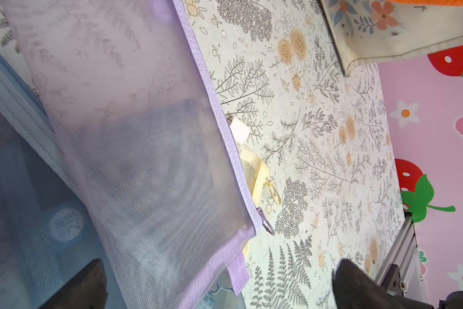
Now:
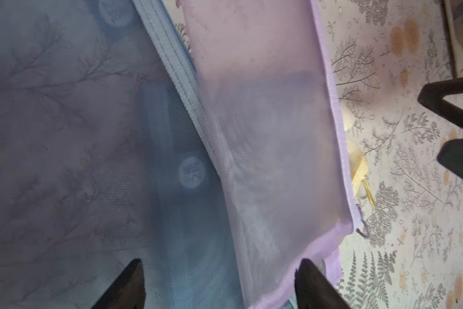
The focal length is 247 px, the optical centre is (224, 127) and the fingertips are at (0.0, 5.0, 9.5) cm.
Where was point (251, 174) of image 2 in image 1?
[139, 209]
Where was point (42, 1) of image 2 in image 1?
out of view
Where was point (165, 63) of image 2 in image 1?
[13, 122]
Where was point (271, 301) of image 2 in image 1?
out of view
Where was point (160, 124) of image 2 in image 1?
[18, 184]
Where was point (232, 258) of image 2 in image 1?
[121, 299]
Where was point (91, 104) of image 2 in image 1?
out of view
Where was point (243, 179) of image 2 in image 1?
[130, 216]
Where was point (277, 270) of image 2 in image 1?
[178, 292]
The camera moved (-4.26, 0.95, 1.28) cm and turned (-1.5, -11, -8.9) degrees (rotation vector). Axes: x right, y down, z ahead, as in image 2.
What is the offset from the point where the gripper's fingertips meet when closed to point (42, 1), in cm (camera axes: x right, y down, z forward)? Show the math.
Same point in image 1: out of view, so can't triangulate
Depth ≈ 10.0 cm
Right of the camera ≈ -7.4 cm
Down from the camera ≈ -4.8 cm
Offset = (right, down, depth) − fingertips = (-7.4, -4.8, 10.0) − (0.0, 5.0, 9.5) = (-7.4, -9.8, 0.5) cm
Between the fingers? no
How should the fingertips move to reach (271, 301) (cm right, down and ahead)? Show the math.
Same point in image 1: out of view, so can't triangulate
Depth ≈ 15.0 cm
Right of the camera ≈ 2.8 cm
Down from the camera ≈ 9.8 cm
Offset = (right, down, depth) − fingertips = (2.8, 9.8, 15.0) − (0.0, 5.0, 9.5) = (2.8, 4.8, 5.5) cm
Between the fingers? no
